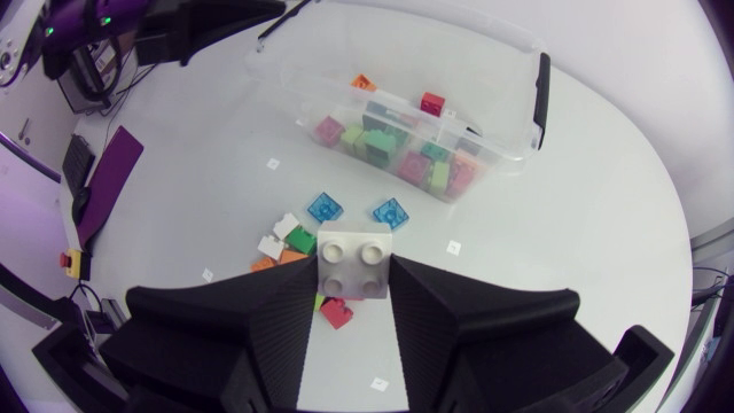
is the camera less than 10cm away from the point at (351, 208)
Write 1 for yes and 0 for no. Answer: 0
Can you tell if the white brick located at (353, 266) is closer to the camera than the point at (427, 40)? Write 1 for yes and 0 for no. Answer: 1
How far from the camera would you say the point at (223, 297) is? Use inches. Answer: ~2.1in.
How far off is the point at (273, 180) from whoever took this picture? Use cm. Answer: ~37.0cm.
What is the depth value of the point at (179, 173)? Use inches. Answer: ~16.0in.
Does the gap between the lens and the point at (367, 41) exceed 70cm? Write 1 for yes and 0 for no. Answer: 0
